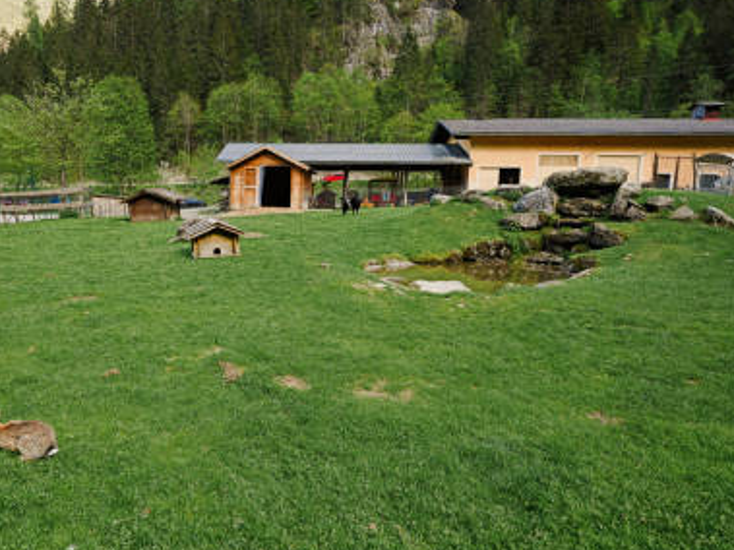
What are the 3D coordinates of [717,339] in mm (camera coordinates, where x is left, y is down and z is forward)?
(-6855, 1265, 11027)

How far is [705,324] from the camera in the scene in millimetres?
12034

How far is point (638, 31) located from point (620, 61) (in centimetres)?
1021

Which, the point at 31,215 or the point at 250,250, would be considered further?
the point at 31,215

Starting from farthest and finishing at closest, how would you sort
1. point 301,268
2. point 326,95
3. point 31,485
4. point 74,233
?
point 326,95 → point 74,233 → point 301,268 → point 31,485

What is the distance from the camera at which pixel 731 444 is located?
6911mm

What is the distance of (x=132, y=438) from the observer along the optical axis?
17.6 feet

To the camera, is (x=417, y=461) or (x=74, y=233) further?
(x=74, y=233)

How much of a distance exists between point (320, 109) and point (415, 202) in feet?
121

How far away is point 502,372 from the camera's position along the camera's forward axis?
29.4ft

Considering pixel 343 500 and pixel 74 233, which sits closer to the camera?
pixel 343 500

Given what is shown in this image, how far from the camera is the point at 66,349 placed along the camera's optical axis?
7.61m

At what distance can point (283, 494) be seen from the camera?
4876 mm

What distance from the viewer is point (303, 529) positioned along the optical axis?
449 cm

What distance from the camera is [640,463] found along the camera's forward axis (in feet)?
20.6

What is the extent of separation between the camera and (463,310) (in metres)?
12.5

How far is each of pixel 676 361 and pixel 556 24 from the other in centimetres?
8889

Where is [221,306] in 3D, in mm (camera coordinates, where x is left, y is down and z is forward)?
(3559, 761, 10792)

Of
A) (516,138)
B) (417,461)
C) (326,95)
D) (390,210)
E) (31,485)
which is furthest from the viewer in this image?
(326,95)

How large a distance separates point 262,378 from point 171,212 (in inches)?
901

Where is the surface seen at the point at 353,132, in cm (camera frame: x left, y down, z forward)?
(262, -2148, 6987)

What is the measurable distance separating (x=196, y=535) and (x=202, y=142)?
235 ft

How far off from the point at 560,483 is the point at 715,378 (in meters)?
4.95
